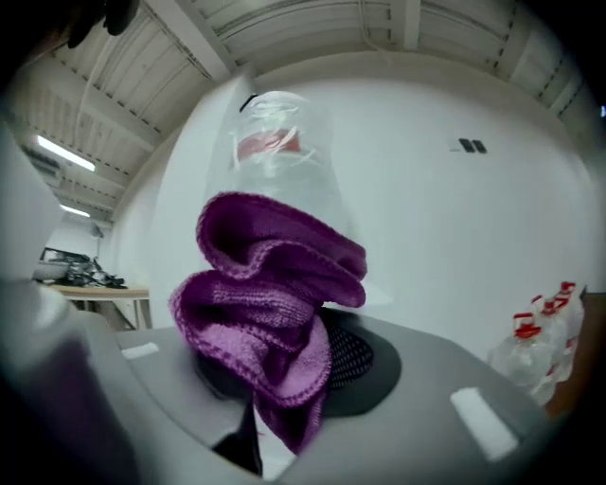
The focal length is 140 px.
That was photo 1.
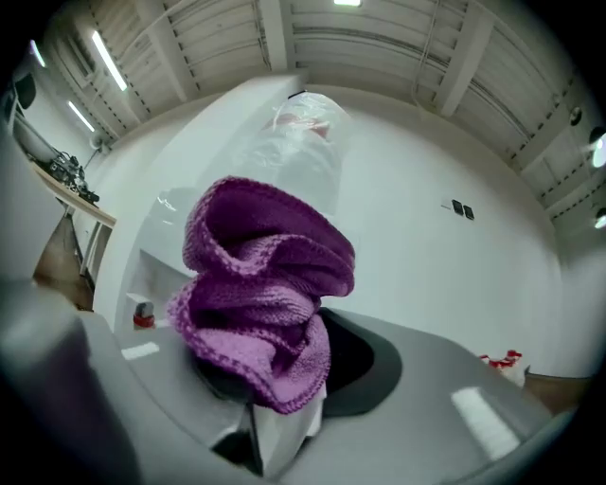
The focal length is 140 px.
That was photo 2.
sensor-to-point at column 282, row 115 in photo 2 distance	256mm
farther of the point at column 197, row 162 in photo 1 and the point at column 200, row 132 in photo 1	the point at column 200, row 132 in photo 1
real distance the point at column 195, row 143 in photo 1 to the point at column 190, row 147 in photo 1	58mm
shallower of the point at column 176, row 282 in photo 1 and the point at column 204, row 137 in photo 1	the point at column 176, row 282 in photo 1
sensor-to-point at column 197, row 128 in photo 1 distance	679mm
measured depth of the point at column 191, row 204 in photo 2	410mm
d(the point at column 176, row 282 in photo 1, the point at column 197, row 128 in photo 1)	950mm
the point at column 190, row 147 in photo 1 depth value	640mm
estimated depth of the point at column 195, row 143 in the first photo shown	623mm
